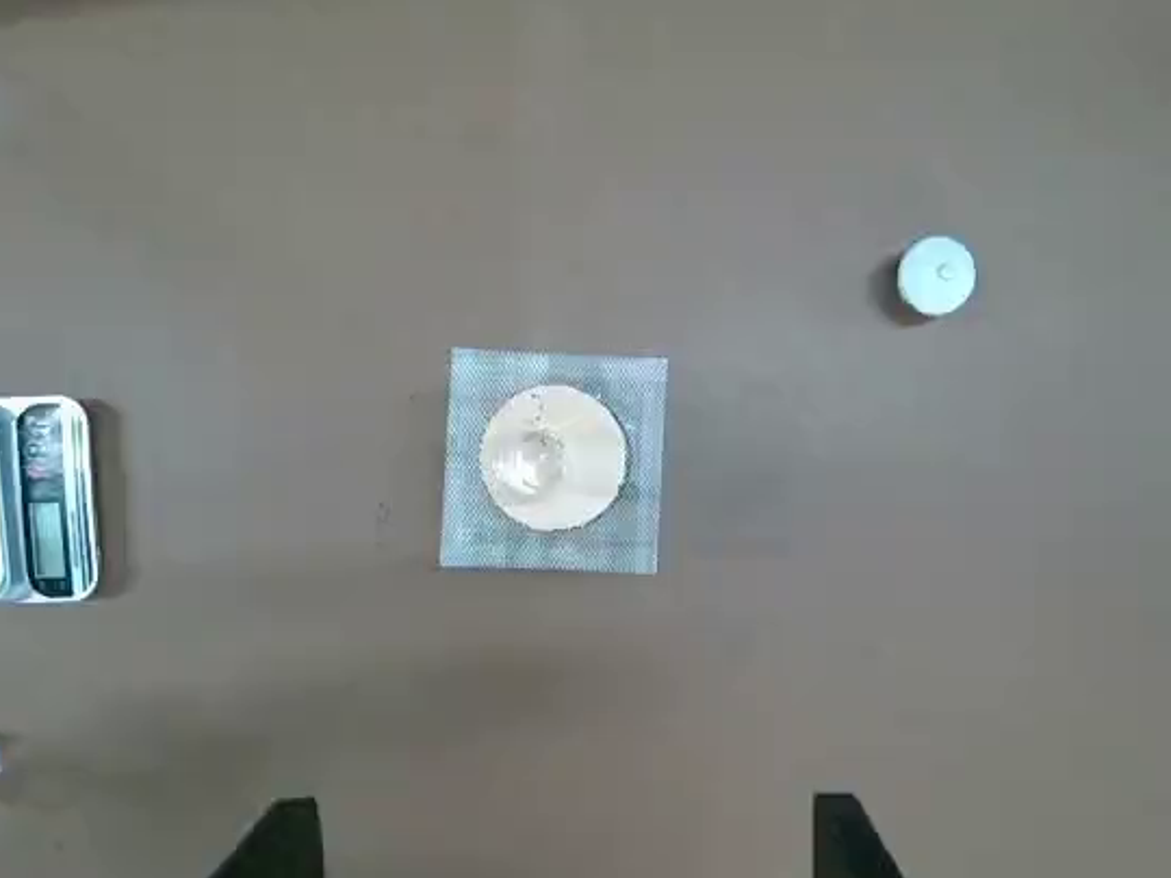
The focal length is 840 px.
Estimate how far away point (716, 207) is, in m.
0.590
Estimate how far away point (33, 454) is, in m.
0.593
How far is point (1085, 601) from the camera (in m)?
0.599
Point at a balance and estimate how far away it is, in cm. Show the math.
Location: (1, 504)
Endpoints: (8, 397), (14, 600)
Apparent span = √((14 - 8)² + (600 - 397)²) = 203 px
Actual span ≈ 14.5 cm
Depth = focal length × actual span / apparent span = 840 × 14.5 / 203 = 60.0 cm
